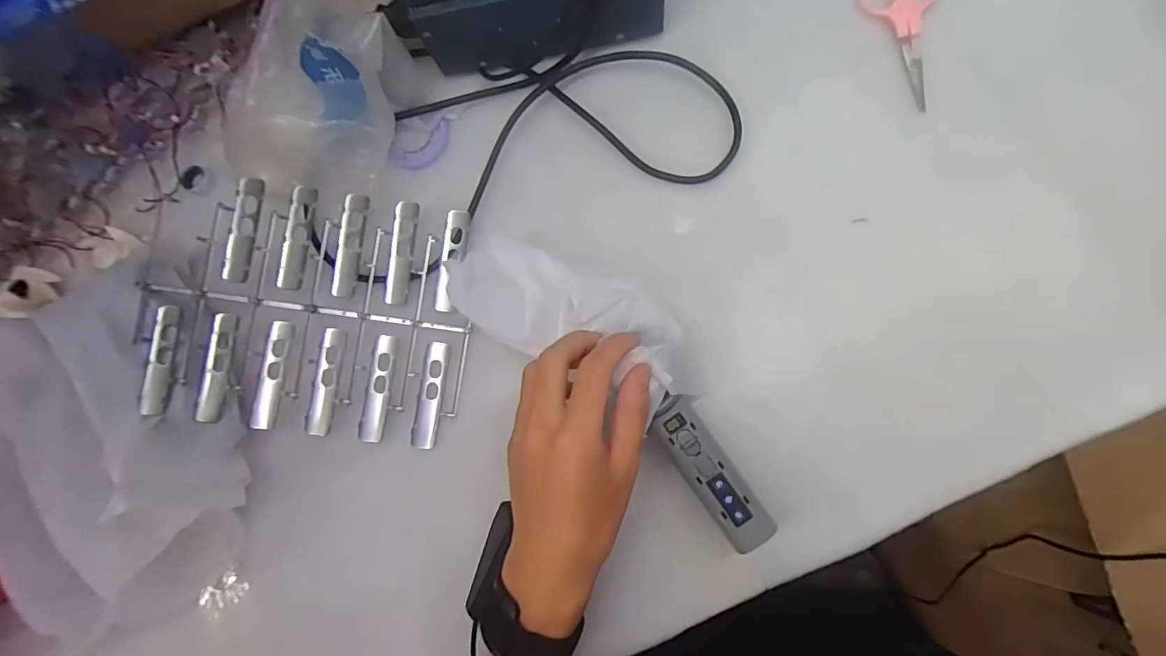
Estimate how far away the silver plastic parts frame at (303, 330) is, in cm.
37.6
